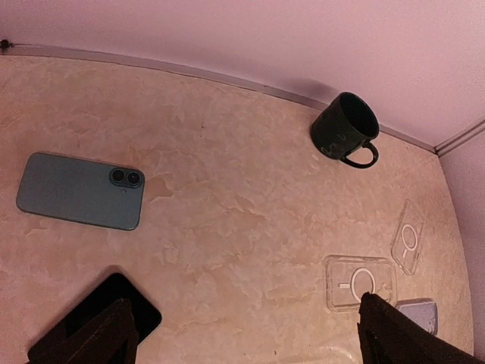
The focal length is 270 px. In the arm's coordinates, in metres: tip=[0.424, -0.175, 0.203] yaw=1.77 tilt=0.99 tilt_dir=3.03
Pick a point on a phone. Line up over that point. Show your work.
Phone: at (76, 189)
Going straight down, the gripper lands at: (168, 309)
Error right in the image ≈ -0.115 m
Error up in the image ≈ 0.114 m
Image right, in the arm's axes = (cos(yaw), sin(yaw)) = (cos(1.77), sin(1.77)) = (-0.198, 0.980)
Image up, in the arm's axes = (-sin(yaw), cos(yaw)) = (-0.980, -0.198)
Move = error right × image right + error up × image up = -0.115 × (-0.198, 0.980) + 0.114 × (-0.980, -0.198) = (-0.089, -0.135) m
New position = tip + move = (0.424, -0.175) + (-0.089, -0.135) = (0.335, -0.310) m
Distance to move = √((-0.089)² + (-0.135)²) = 0.162 m
Lined up before moving (within 0.02 m)? 0.162 ≥ 0.02, so no
